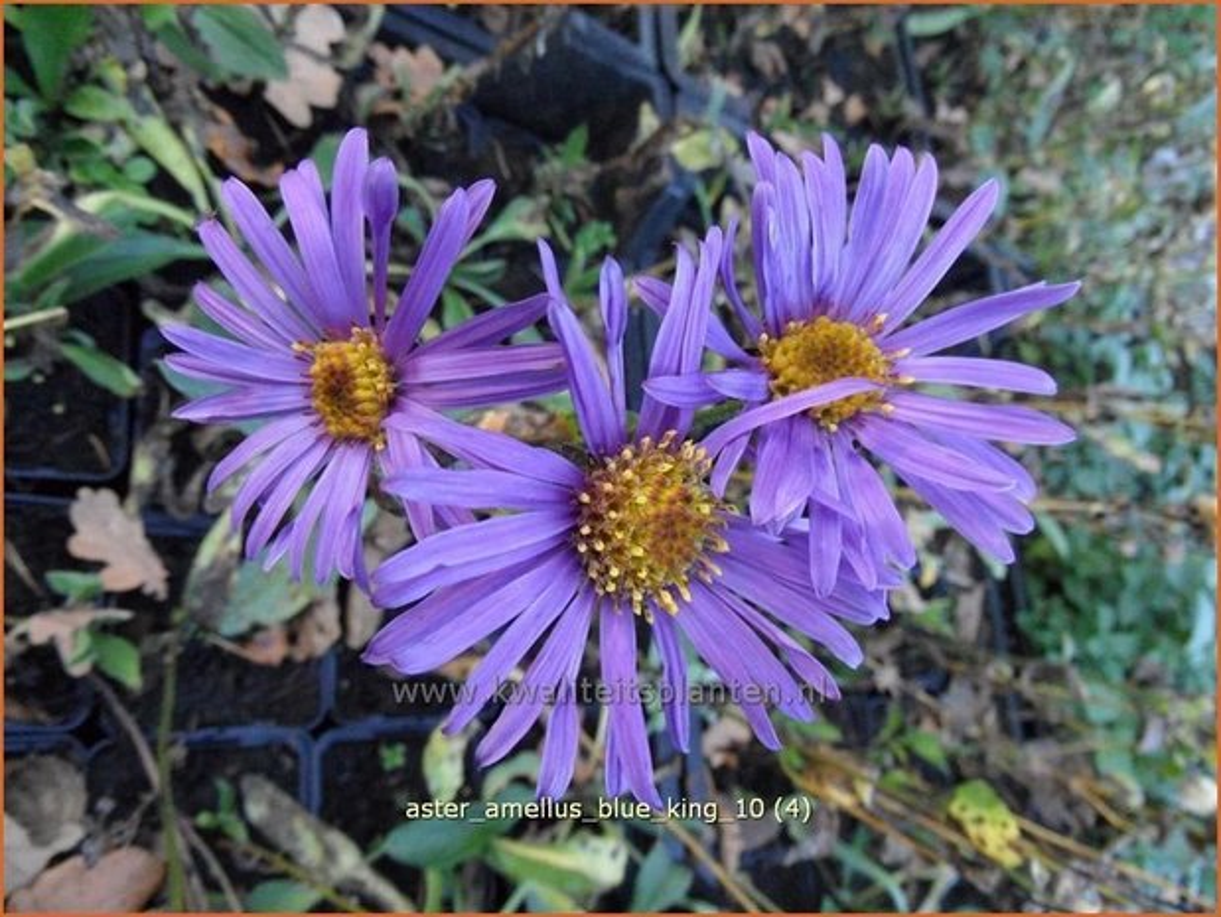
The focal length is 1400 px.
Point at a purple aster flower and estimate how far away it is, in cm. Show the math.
Location: (610, 561)
Edges: (543, 249), (768, 746)
Apparent size = √((768 - 543)² + (746 - 249)²) = 546 px
Real size ≈ 4.8 cm
Distance = focal length · real size / apparent size = 1400 · 4.8 / 546 = 12.3 cm
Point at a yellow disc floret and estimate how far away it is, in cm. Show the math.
Location: (649, 523)
Edges: (638, 614), (667, 432)
Apparent size = √((667 - 638)² + (614 - 432)²) = 184 px
Real size ≈ 1.7 cm
Distance = focal length · real size / apparent size = 1400 · 1.7 / 184 = 12.9 cm
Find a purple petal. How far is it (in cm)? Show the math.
Location: (460, 620)
Edges: (369, 661), (571, 566)
Apparent size = √((571 - 369)² + (661 - 566)²) = 223 px
Real size ≈ 1.8 cm
Distance = focal length · real size / apparent size = 1400 · 1.8 / 223 = 11.3 cm
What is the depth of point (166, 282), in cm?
17.7
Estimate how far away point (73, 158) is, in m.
0.170
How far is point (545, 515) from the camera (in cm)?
12.1
